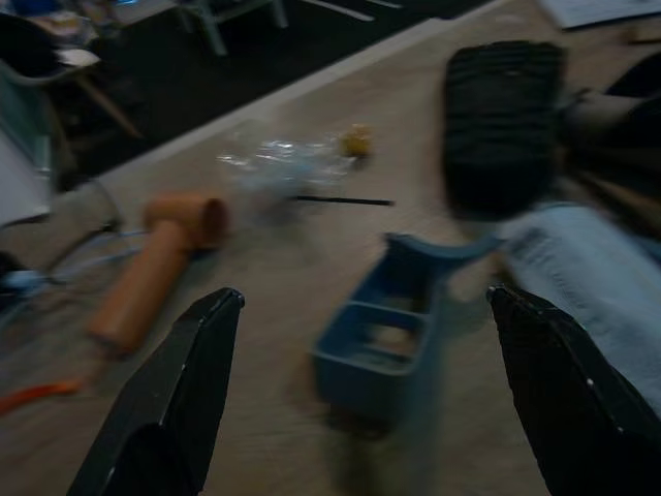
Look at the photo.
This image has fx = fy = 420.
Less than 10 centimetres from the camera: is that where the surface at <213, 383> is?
yep
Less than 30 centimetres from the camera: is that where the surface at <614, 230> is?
yep
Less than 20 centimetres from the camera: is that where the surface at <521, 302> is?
yep
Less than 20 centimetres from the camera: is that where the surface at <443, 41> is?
nope
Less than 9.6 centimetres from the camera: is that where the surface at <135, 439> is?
yep
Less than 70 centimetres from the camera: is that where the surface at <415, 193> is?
yep
